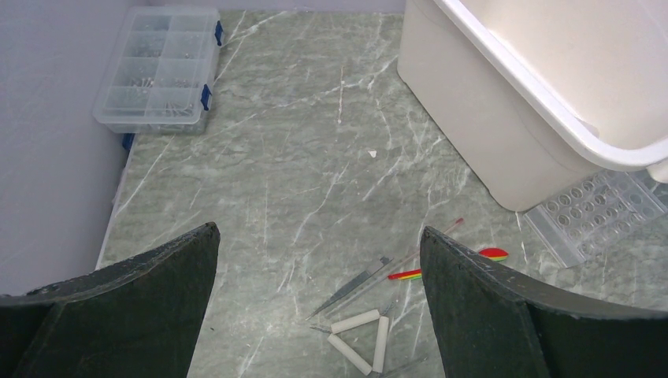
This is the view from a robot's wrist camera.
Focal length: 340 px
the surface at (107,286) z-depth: 7.9 cm
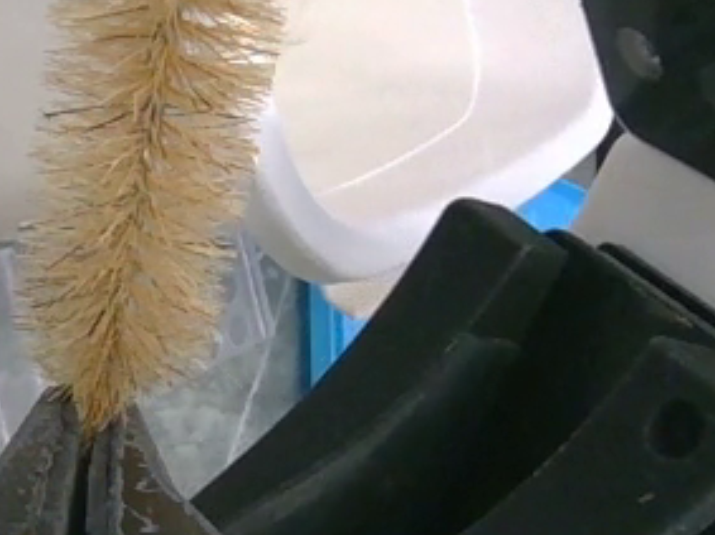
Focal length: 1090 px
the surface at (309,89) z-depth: 46.6 cm
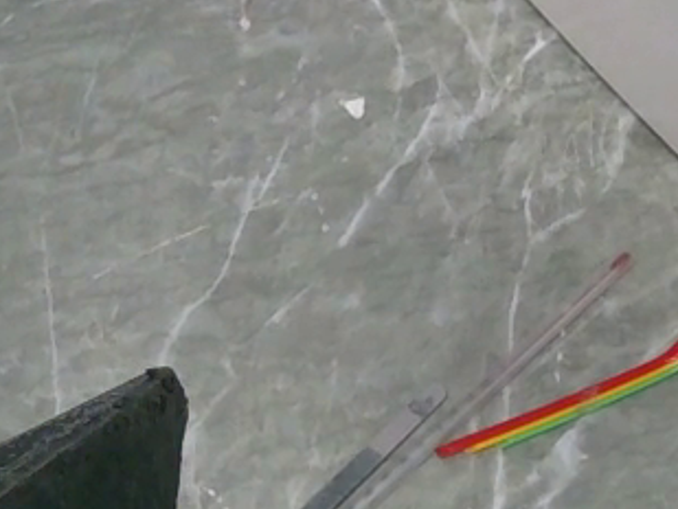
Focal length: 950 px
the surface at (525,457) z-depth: 37.8 cm
